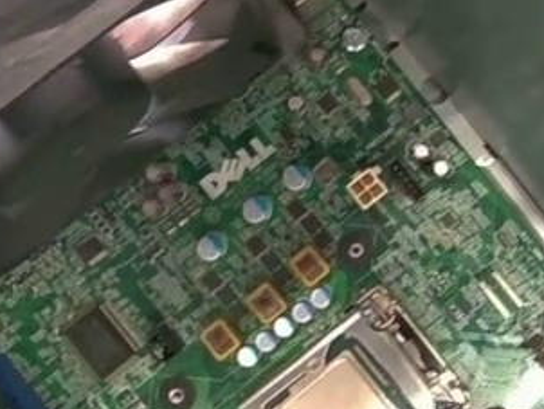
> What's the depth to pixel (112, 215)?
247 millimetres.
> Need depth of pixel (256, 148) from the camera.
241 millimetres.
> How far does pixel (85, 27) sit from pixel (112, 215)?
153 millimetres.
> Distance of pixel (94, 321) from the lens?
246 millimetres.
